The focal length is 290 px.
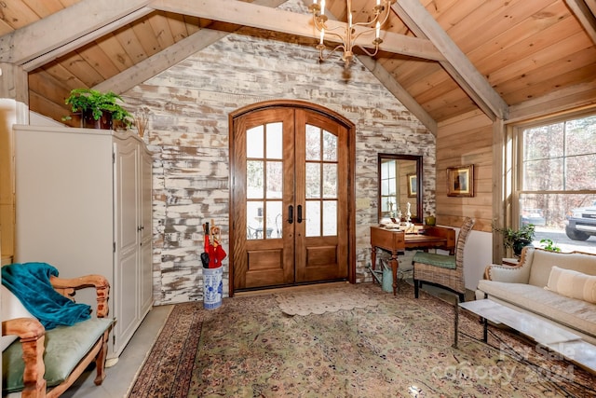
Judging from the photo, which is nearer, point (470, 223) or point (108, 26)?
point (108, 26)

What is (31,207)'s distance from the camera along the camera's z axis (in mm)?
2068

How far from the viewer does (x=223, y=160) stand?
11.9 ft

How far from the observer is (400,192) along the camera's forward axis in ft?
14.8

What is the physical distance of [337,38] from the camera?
2.98 m

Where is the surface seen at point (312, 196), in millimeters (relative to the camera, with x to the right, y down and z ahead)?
(205, -40, 4094)

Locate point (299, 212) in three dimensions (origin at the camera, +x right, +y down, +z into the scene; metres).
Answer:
(0.02, 0.18, 4.01)

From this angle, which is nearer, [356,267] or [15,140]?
[15,140]

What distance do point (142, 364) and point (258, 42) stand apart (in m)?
3.73

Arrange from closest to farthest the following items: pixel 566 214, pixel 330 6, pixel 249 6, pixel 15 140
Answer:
pixel 15 140 < pixel 249 6 < pixel 566 214 < pixel 330 6

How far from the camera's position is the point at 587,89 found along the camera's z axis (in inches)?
113

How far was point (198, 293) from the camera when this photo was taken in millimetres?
3543

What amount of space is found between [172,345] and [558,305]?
128 inches

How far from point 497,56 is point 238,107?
3043 mm

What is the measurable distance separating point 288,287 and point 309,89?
9.01 ft

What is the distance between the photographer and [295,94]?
395 centimetres

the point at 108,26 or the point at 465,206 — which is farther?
the point at 465,206

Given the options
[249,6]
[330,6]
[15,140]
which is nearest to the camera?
[15,140]

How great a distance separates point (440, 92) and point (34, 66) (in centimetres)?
446

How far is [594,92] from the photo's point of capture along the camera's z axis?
2.80 meters

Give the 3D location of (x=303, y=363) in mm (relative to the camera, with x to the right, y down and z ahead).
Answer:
(40, 1286, 2250)

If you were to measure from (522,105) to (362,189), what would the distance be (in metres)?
2.16

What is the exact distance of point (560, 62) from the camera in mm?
2887
